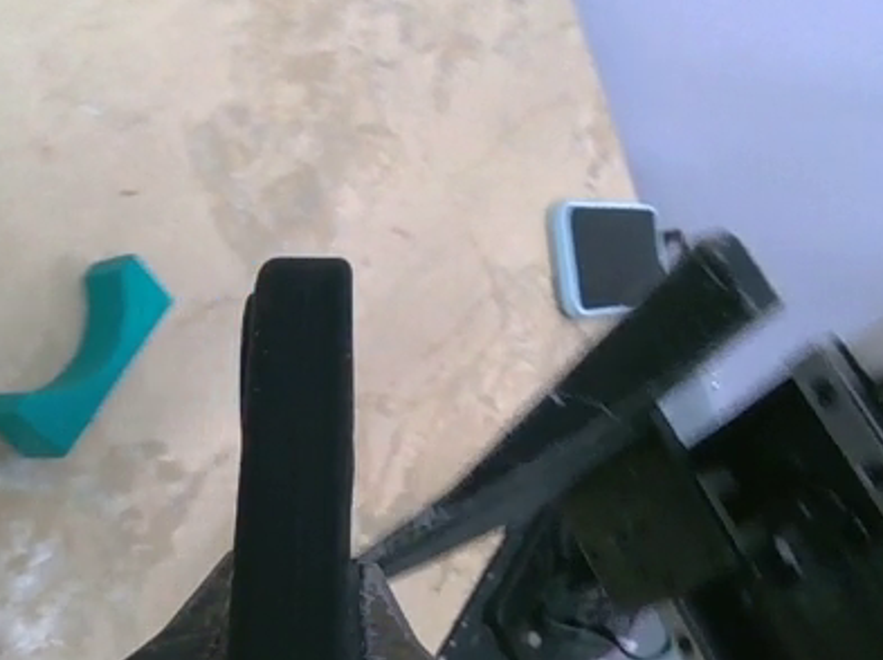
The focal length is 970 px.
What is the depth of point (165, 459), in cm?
38.4
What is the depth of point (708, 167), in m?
0.731
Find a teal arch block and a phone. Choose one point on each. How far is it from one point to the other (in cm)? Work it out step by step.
Teal arch block: at (41, 418), depth ≈ 31.6 cm
Phone: at (610, 250), depth ≈ 67.4 cm
Gap across the image ≈ 30.4 cm
Depth gap = 67.4 - 31.6 = 35.8 cm
Total distance = sqrt(gap across the image^2 + depth gap^2) = sqrt(30.4^2 + 35.8^2) = 47.0 cm
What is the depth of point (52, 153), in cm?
34.9
